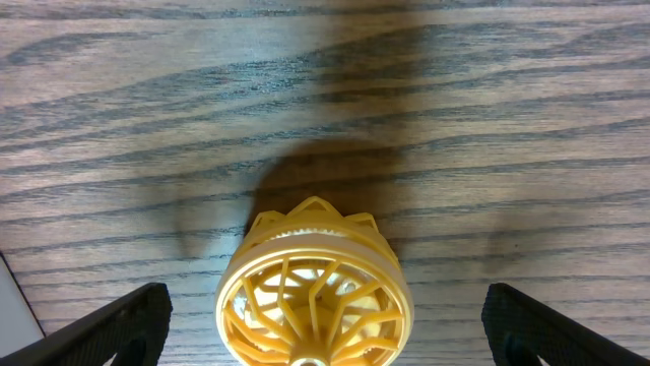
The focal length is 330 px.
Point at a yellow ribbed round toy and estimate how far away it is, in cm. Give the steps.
Pixel: (315, 309)
Edge pixels: (220, 281), (404, 281)
Apparent span = 404 - 220 = 184 px
Real span ≈ 4.5 cm
Depth = focal length · real span / apparent span = 330 · 4.5 / 184 = 8.1 cm
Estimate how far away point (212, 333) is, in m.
0.12
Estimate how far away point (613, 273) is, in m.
0.10
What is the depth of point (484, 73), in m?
0.08
